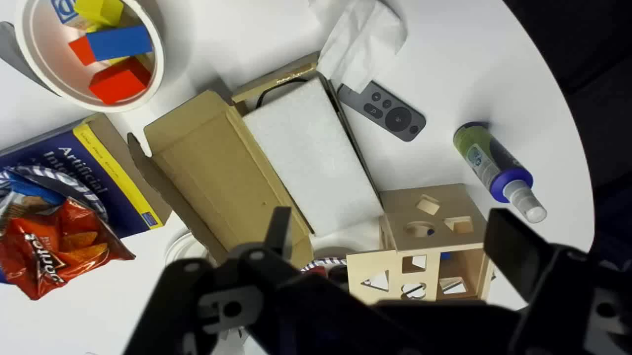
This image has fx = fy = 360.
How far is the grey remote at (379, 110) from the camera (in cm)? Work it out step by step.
Actual span: about 4.6 cm
Opposite edges: (373, 121), (390, 93)
Span in pixels = sqrt((390 - 373)^2 + (121 - 93)^2) = 33 px
Distance = focal length * actual span / span in pixels = 360 * 4.6 / 33 = 50.2 cm
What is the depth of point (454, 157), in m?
0.575
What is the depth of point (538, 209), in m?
0.397
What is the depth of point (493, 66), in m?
0.498
